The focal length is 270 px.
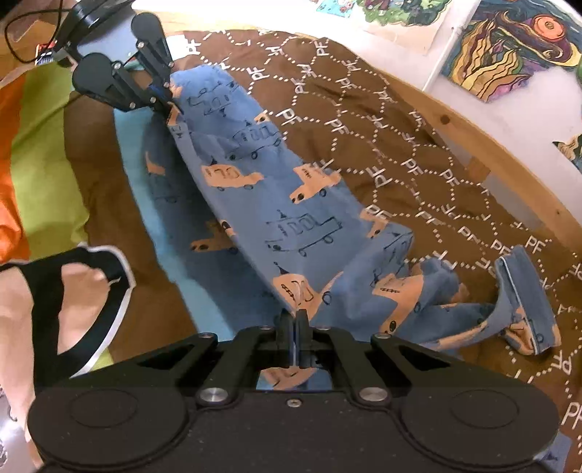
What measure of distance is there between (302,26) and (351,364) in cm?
96.6

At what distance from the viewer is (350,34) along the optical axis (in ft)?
1.879

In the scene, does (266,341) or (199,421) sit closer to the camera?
(199,421)

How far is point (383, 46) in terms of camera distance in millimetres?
525

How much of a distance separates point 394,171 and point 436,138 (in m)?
0.169

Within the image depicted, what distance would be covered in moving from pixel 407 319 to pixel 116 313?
9.07 inches

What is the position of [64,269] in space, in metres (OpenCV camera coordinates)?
(-0.183, 0.015, 0.159)

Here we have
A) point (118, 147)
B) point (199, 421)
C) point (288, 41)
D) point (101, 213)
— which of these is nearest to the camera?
point (199, 421)

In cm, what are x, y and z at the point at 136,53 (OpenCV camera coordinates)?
(-16.2, -20.3, 19.0)

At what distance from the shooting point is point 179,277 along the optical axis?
0.207 meters

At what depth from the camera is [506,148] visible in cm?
40.8

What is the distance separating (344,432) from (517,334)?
27.6cm

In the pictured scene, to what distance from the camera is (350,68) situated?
0.446 m

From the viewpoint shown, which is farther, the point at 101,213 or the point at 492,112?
the point at 492,112

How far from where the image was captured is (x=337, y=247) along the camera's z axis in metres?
0.265

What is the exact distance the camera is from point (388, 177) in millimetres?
357

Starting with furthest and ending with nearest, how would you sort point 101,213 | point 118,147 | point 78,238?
point 118,147, point 101,213, point 78,238

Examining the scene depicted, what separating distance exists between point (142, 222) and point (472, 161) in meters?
0.547

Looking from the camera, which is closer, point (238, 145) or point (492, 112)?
point (238, 145)

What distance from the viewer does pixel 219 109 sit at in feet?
1.069

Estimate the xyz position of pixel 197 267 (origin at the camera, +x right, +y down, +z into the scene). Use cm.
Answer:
(-8.0, 1.4, 21.5)

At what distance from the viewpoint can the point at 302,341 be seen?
9.7 cm

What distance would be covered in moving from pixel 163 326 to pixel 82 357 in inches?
2.61
